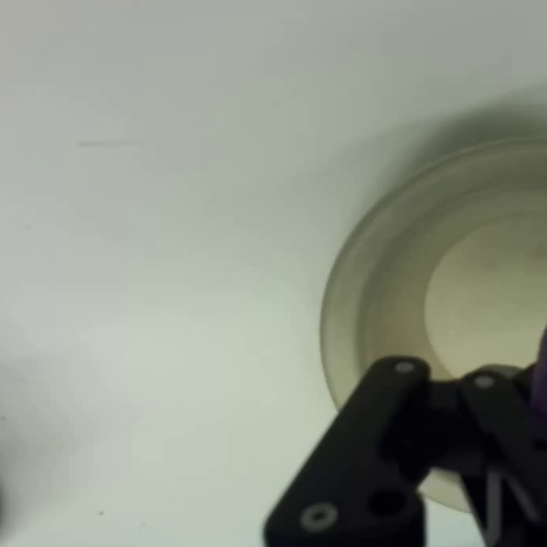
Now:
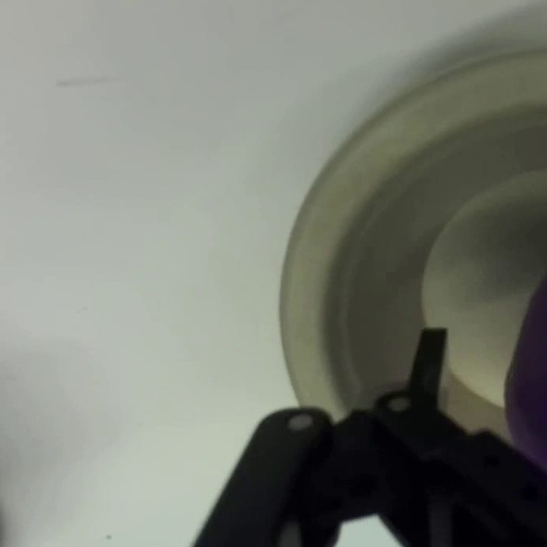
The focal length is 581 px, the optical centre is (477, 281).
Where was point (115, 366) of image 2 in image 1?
[116, 370]
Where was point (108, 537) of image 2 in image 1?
[100, 513]
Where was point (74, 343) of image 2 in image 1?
[79, 350]
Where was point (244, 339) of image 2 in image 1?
[229, 349]
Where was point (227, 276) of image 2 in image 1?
[217, 300]
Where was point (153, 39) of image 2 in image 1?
[164, 115]
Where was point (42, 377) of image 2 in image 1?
[49, 378]
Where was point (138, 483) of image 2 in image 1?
[130, 467]
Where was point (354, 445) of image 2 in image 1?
on the gripper
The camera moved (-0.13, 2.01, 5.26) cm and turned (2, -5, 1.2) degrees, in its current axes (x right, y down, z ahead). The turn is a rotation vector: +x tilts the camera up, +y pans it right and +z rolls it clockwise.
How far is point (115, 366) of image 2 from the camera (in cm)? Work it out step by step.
In image 1: (116, 370)
Lens distortion: small
Without the rotation = (116, 370) rotated by (-2, 5, -1.2) degrees = (183, 393)
Shift in x = 183 − 115 = 68 px
Pixels from centre = 183 − 477 = -294 px
Depth = (focal length × move right − pixels from centre × move ahead) ÷ shift = (581 × (-0.13) − (-294) × 5.26) ÷ 68 = (-75.53 − (-1546.44)) ÷ 68 = 1470.91 ÷ 68 = 21.6 cm
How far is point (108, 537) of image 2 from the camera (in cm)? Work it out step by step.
In image 1: (100, 513)
Lens distortion: small
Without the rotation = (100, 513) rotated by (-2, 5, -1.2) degrees = (168, 532)
Shift in x = 168 − 108 = 60 px
Pixels from centre = 168 − 477 = -309 px
Depth = (focal length × move right − pixels from centre × move ahead) ÷ shift = (581 × (-0.13) − (-309) × 5.26) ÷ 60 = (-75.53 − (-1625.34)) ÷ 60 = 1549.81 ÷ 60 = 25.8 cm
